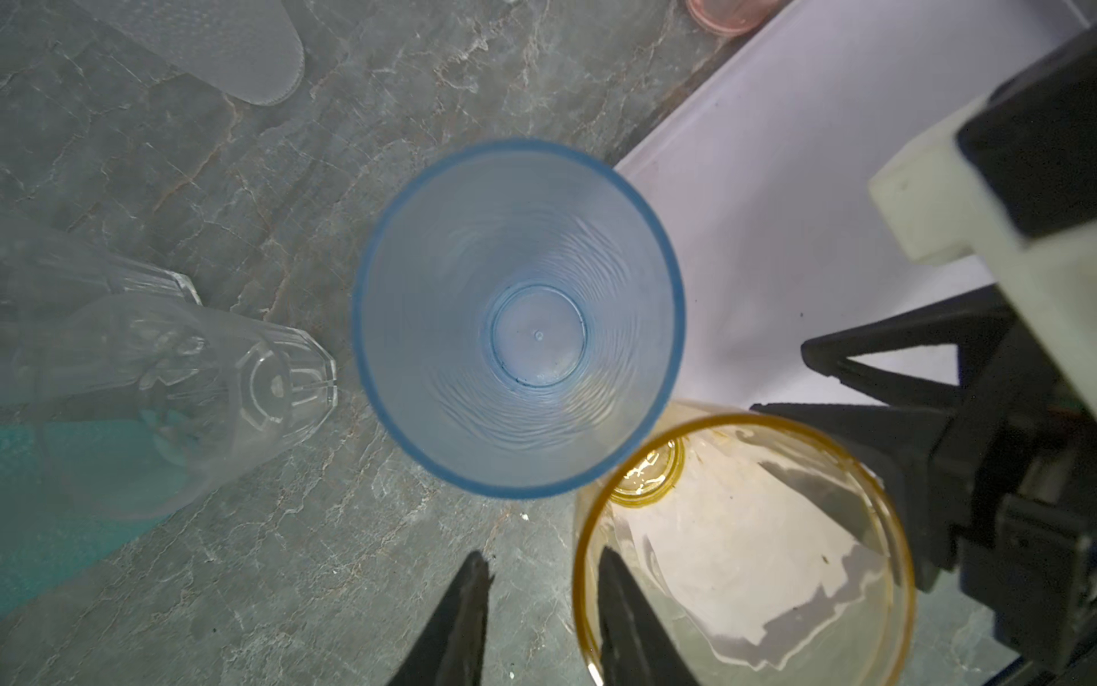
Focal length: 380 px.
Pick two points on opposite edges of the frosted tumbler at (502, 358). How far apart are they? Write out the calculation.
Physical size ≈ 8.2 cm
Opposite edges: (453, 481), (584, 155)
Size in pixels = √((584 − 453)² + (481 − 155)²) = 351 px
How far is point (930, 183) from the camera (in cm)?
9.5
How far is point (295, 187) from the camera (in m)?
0.24
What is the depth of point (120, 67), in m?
0.24
